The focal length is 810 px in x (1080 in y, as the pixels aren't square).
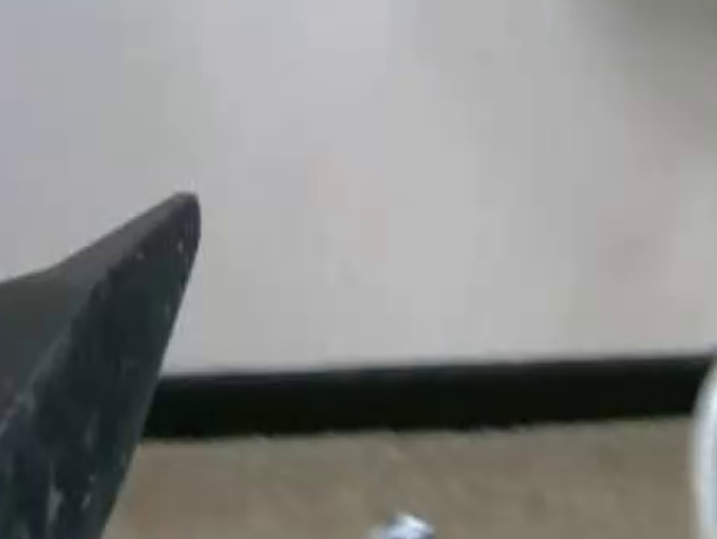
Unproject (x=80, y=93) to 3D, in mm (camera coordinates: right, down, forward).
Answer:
(-206, -100, 633)

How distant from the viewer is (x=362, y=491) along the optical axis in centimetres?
69.6

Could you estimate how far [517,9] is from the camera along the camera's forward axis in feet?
1.952

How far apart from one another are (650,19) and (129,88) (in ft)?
1.304

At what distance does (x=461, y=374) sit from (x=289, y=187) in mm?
197

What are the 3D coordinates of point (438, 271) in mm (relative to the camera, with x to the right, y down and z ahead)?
(70, 1, 684)

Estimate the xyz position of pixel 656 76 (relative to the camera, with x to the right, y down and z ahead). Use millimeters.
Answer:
(236, -114, 610)

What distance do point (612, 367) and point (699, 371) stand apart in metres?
0.082

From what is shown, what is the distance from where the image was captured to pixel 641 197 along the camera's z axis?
0.652 metres

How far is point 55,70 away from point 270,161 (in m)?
0.163

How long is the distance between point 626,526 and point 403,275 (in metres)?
0.245

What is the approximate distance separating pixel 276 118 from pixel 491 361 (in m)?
0.248

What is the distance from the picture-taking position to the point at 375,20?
1.978ft

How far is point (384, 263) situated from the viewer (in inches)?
26.90

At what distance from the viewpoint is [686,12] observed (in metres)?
0.590

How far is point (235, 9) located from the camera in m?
0.604

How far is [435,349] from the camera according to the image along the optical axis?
0.713 meters

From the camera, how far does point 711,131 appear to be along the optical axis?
2.055ft
